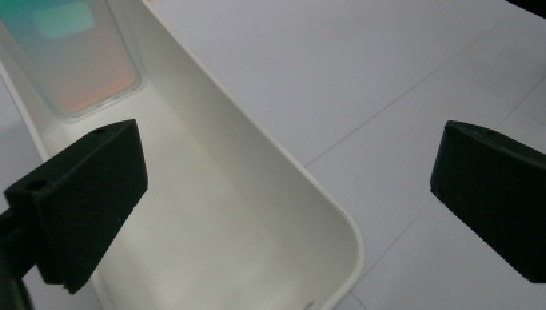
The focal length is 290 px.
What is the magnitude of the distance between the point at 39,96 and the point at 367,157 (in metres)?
0.281

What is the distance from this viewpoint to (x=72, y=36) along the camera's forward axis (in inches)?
8.92

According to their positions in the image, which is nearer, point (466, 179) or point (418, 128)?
point (466, 179)

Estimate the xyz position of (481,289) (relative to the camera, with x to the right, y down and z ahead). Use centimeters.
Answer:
(15.5, 10.0, 21.6)

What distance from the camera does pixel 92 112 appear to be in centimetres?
25.5

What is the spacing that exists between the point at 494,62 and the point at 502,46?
1.93 inches

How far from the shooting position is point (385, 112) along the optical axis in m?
0.305

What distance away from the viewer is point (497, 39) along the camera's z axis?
0.414m

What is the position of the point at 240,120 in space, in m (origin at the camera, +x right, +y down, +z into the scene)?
(-0.018, -0.019, 0.164)

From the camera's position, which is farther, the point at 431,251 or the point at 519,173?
the point at 431,251

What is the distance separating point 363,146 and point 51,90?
0.273 metres

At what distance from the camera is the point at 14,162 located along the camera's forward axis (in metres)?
0.221

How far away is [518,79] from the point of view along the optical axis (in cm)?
36.9

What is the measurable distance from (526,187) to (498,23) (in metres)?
0.517

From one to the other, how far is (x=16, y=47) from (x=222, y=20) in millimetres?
217

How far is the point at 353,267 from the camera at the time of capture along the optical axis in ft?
0.393

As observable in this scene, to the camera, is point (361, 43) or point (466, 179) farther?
point (361, 43)

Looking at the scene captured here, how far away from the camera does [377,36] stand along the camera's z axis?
0.382m

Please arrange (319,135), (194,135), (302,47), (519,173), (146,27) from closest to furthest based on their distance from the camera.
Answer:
(519,173) → (146,27) → (194,135) → (319,135) → (302,47)

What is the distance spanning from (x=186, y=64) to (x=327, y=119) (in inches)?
6.00

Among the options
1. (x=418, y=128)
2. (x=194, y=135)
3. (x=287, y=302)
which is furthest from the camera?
(x=418, y=128)

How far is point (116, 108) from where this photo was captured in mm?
261

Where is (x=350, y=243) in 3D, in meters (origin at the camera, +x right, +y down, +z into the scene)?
(0.034, 0.040, 0.129)
